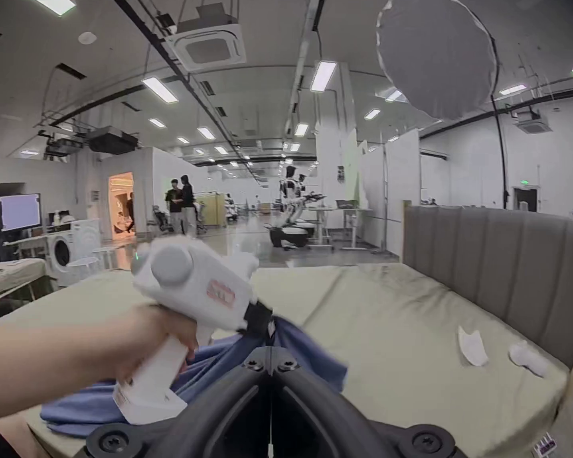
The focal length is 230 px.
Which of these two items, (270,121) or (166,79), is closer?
(166,79)

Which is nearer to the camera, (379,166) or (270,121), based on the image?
(379,166)

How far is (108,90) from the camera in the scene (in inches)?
187.40

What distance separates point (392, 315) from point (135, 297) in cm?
97.4

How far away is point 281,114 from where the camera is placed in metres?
8.482

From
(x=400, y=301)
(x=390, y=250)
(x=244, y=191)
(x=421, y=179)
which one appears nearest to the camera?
(x=400, y=301)

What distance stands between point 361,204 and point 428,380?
3700 mm

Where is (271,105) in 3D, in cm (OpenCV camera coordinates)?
(-49.3, -484.2, 806.5)

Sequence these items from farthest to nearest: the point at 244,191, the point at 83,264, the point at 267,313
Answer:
the point at 244,191
the point at 83,264
the point at 267,313

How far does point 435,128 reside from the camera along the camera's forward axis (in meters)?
7.629

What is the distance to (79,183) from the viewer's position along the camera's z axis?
5.384 meters

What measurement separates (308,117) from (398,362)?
8.087 metres

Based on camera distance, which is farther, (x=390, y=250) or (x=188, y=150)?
(x=188, y=150)

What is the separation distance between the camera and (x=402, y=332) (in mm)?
533

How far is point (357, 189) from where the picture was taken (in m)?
3.914

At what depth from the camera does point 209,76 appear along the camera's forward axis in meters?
6.135

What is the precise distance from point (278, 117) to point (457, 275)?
29.811ft

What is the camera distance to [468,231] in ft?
2.302

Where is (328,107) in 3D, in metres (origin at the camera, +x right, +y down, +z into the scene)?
(1.261, -3.616, 6.144)

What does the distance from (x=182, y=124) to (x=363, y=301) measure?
933.6 cm

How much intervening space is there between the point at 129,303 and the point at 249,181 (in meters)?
7.558

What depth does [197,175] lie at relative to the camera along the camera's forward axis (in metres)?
7.833

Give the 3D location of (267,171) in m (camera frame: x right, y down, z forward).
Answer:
(-0.662, -2.113, 8.233)
